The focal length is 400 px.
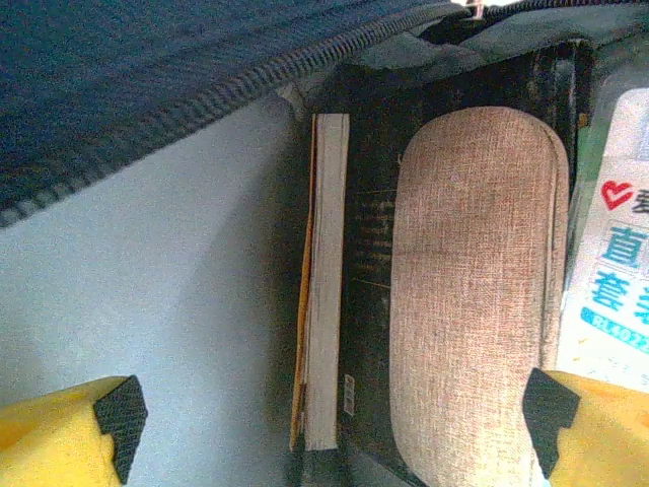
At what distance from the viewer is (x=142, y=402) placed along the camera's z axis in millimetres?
93

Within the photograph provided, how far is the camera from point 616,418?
0.217 ft

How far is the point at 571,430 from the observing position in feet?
0.249

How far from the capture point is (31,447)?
6.2cm

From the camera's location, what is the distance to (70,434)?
0.069 meters

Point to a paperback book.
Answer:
(327, 285)

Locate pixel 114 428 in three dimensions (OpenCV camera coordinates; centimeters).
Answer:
(-4.3, 3.7, 8.2)

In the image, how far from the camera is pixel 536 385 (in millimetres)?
87

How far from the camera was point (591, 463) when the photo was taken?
0.071 meters

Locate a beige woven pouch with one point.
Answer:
[472,294]

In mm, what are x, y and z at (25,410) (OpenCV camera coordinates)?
(-55, 30, 73)

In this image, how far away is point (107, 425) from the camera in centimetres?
8.0

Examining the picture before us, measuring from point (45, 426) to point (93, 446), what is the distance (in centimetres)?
1.2

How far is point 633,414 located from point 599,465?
0.034 feet
